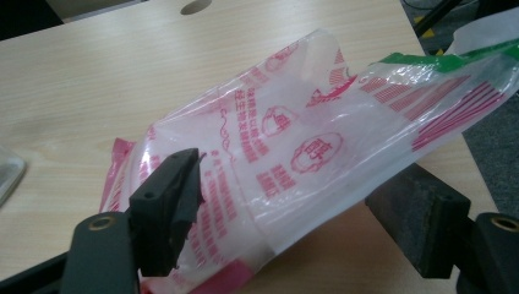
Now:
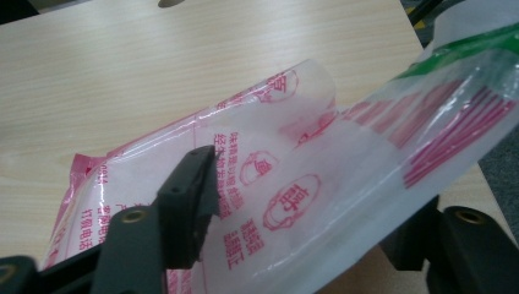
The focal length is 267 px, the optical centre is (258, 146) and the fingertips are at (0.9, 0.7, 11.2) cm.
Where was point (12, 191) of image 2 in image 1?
[58, 172]
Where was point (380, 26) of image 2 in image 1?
[384, 29]
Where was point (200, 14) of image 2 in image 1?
[220, 19]
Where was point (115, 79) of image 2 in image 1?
[143, 77]
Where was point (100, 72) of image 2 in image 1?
[130, 72]
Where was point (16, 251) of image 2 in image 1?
[65, 219]
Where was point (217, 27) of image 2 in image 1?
[236, 31]
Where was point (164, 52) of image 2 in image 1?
[188, 53]
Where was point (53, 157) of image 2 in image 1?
[91, 143]
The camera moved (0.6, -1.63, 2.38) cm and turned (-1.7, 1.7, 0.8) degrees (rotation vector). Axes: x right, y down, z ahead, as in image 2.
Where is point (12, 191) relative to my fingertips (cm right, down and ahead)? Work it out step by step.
Same point in image 1: (58, 172)
Lens distortion: small
With the camera's turn undone = (58, 172) rotated by (1.7, -1.7, -0.8) degrees = (46, 167)
Parallax in x = 46 - 12 = 34 px
Pixels from centre = 46 - 258 = -212 px
Depth = (focal length * move right - pixels from centre * move ahead) / parallax = (267 * 0.6 - (-212) * 2.38) / 34 = (160.2 - (-504.56)) / 34 = 664.76 / 34 = 19.6 cm
Right of the camera = (x - centre x) * depth / focal length = (12 - 258) * 19.6 / 267 = -18.1 cm
Down from the camera = (y - centre y) * depth / focal length = (191 - 146) * 19.6 / 267 = 3.3 cm
From the fingertips = (right, down, depth) - fingertips = (-18.1, 3.3, 19.6) - (0.9, 0.7, 11.2) = (-19.0, 2.6, 8.4) cm
Between the fingers? no
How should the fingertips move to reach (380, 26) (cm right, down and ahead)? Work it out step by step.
Same point in image 1: (384, 29)
Lens distortion: small
With the camera's turn undone = (384, 29) rotated by (1.7, -1.7, -0.8) degrees = (374, 19)
Parallax in y = 19 - 26 = -7 px, too small to triangulate
Depth by eye ~ 21.0 cm
Right of the camera ~ 9.6 cm
Down from the camera ~ -9.6 cm
From the fingertips = (right, down, depth) - fingertips = (9.6, -9.6, 21.0) - (0.9, 0.7, 11.2) = (8.7, -10.3, 9.8) cm
Between the fingers? no
